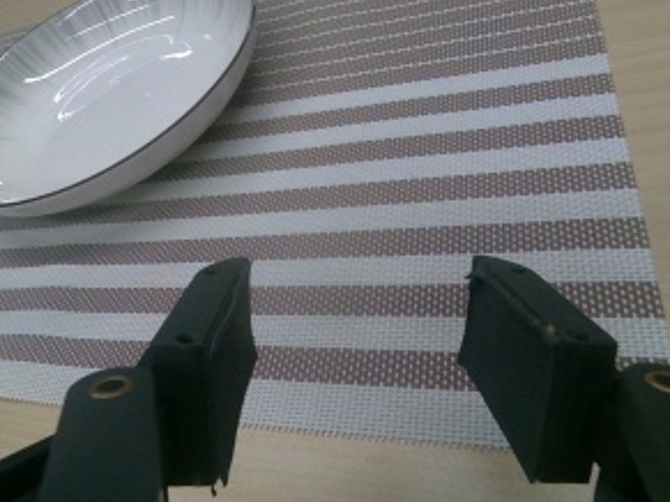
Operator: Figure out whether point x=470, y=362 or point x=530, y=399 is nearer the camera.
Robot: point x=530, y=399
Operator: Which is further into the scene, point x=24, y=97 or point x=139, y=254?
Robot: point x=24, y=97
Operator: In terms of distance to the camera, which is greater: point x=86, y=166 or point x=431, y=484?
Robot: point x=86, y=166
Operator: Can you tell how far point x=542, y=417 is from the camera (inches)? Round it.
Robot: 3
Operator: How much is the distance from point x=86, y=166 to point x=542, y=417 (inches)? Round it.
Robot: 10
